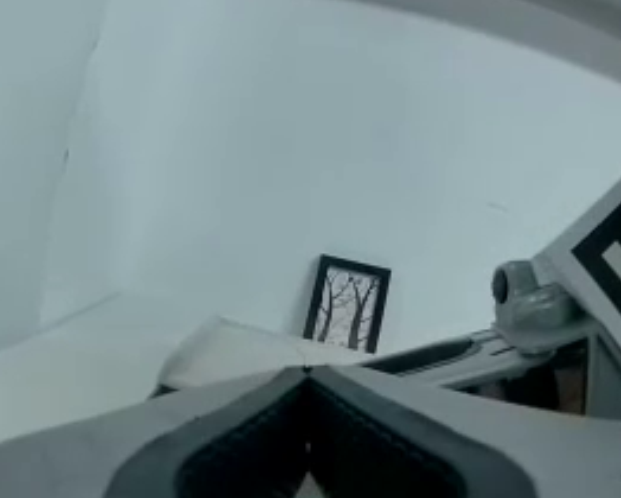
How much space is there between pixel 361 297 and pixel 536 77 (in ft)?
1.571

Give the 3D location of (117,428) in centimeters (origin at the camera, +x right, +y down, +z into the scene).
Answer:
(-4.3, 4.1, 7.2)

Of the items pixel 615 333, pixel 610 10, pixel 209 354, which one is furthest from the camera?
pixel 610 10

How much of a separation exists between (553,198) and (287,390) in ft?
2.032

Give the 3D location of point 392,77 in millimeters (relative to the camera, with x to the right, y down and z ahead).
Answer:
(133, -271, 521)

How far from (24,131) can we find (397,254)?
1.697ft

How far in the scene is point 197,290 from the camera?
0.572 meters

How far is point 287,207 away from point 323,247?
84 mm

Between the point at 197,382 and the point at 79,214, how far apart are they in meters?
0.294

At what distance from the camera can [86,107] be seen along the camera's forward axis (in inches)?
14.29

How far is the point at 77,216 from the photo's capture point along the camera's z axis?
1.337 ft

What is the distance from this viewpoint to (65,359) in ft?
1.110

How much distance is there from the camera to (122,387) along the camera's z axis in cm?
32.6

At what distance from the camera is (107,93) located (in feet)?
1.288

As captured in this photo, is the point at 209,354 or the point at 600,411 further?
the point at 209,354

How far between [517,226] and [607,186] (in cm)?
20.5

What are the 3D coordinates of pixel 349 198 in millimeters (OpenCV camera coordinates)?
(61, -78, 548)

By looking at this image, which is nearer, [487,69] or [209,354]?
[209,354]

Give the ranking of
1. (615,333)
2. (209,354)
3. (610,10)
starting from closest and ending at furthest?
(615,333) → (209,354) → (610,10)

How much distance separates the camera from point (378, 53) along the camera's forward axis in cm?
51.6

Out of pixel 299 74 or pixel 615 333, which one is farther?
pixel 299 74

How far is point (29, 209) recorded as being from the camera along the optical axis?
12.90 inches

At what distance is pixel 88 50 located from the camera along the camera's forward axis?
33.9cm
